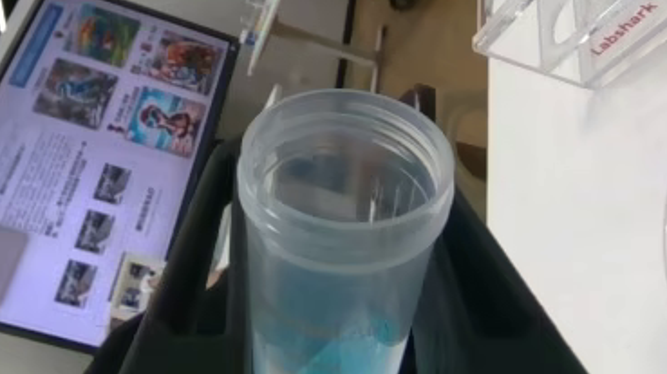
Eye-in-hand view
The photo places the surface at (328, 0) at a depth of 4.2 meters.
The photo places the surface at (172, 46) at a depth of 3.2 meters.
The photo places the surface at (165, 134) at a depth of 3.0 meters.
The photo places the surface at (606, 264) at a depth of 0.3 meters.
